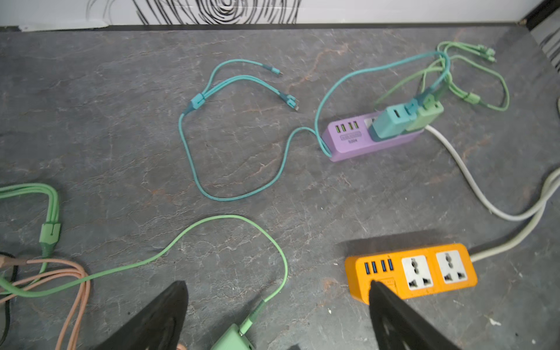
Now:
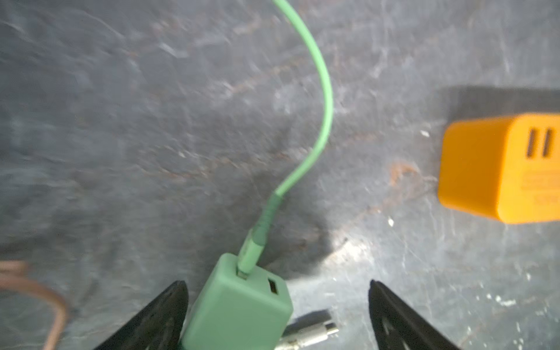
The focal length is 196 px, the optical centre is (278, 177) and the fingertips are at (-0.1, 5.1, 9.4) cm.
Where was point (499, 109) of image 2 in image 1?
[367, 248]
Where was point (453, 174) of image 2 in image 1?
[351, 282]
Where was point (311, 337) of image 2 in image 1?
out of view
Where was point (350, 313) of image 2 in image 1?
out of view
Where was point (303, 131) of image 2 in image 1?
[281, 271]
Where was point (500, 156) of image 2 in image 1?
[357, 275]
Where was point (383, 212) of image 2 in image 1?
[324, 306]
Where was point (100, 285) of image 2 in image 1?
out of view
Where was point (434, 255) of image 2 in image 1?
[359, 329]
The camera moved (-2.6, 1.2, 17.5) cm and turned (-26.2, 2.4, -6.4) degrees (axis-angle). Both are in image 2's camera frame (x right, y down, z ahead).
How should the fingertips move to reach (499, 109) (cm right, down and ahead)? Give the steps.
Same point in image 1: (367, 248)
Lens distortion: small
With the camera's turn undone = (367, 248) rotated by (26.2, -2.4, 6.4) degrees = (349, 163)
Disparity in x = 349 - 499 = -150 px
Pixels from centre = 349 - 278 = 71 px
Depth = (focal length * move right - pixels from centre * move ahead) / disparity = (196 * (-2.6) - 71 * 17.5) / (-150) = (-509.6 - 1242.5) / (-150) = -1752.1 / (-150) = 11.7 cm
Right of the camera ~ 13.3 cm
Down from the camera ~ -3.8 cm
Offset = (right, down, depth) - fingertips = (13.3, -3.8, 11.7) - (-0.1, 5.1, 9.4) = (13.4, -8.9, 2.3) cm
Would closing now pinch that exact spot? no
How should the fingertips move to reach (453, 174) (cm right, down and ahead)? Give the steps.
Same point in image 1: (351, 282)
Lens distortion: small
With the camera's turn undone = (351, 282) rotated by (26.2, -2.4, 6.4) degrees = (328, 189)
Disparity in x = 328 - 453 = -125 px
Pixels from centre = 328 - 278 = 50 px
Depth = (focal length * move right - pixels from centre * move ahead) / disparity = (196 * (-2.6) - 50 * 17.5) / (-125) = (-509.6 - 875) / (-125) = -1384.6 / (-125) = 11.1 cm
Right of the camera = (x - centre x) * depth / focal length = (453 - 278) * 11.1 / 196 = 9.9 cm
Down from the camera = (y - centre y) * depth / focal length = (174 - 177) * 11.1 / 196 = -0.2 cm
Offset = (right, down, depth) - fingertips = (9.9, -0.2, 11.1) - (-0.1, 5.1, 9.4) = (10.0, -5.3, 1.7) cm
Would closing now pinch that exact spot? no
